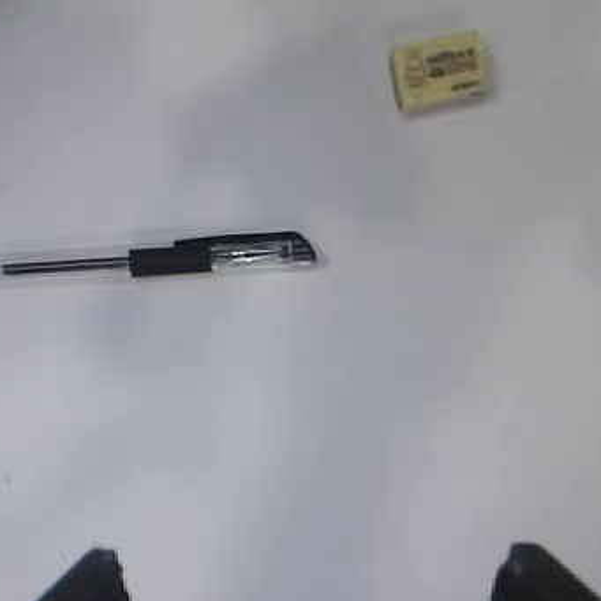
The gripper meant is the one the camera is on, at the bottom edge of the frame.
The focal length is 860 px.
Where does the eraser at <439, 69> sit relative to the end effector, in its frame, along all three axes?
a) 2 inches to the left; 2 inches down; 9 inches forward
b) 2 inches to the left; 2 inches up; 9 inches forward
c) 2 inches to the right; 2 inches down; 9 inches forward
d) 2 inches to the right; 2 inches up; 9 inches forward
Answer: d
